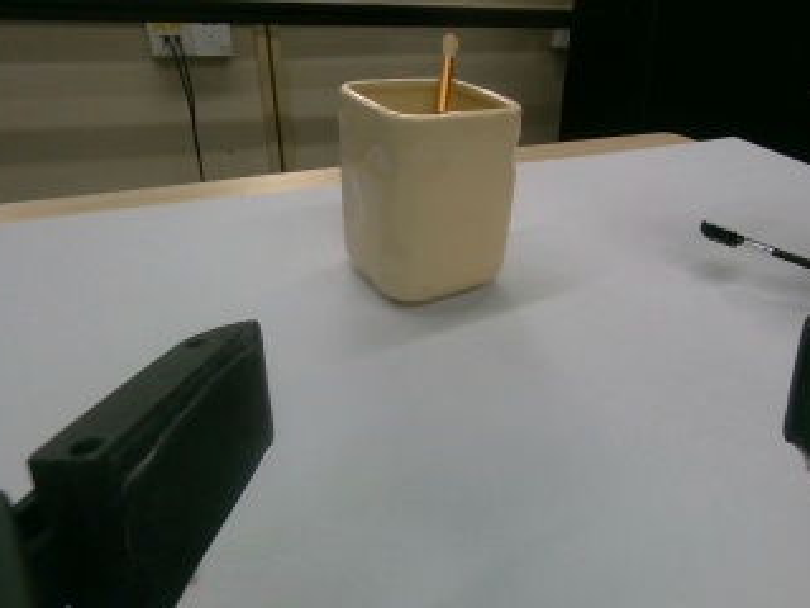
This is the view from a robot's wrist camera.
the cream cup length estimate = 136 mm
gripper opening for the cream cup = 96 mm
